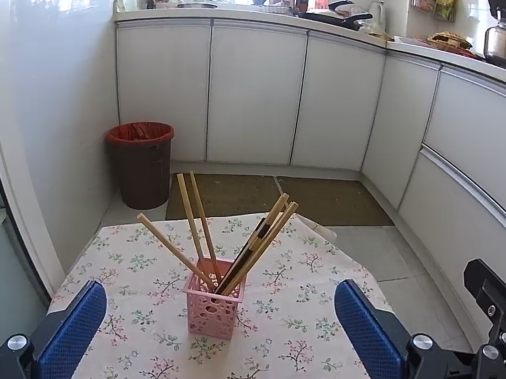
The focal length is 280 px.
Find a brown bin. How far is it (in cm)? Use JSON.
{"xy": [139, 147], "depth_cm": 94.8}
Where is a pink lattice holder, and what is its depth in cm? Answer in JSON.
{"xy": [210, 316], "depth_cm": 37.2}
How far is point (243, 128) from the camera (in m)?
1.229
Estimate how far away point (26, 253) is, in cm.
36.9
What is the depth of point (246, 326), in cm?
41.6
